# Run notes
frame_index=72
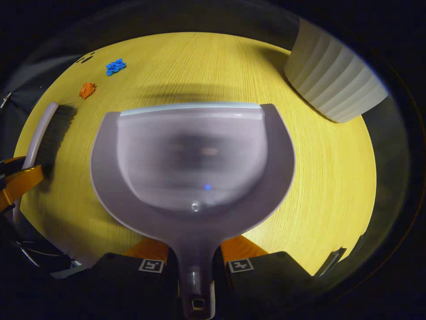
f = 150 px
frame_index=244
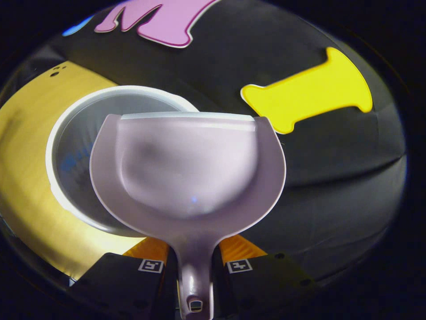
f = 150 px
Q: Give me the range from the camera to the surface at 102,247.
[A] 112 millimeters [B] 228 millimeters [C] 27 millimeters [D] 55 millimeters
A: B
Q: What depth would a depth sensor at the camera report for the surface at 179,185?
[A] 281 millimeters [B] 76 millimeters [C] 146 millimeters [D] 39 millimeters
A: C
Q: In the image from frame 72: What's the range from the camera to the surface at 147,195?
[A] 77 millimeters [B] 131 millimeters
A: B
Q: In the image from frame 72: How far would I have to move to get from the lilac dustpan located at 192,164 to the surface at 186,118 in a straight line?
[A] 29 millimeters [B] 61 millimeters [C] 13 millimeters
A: B
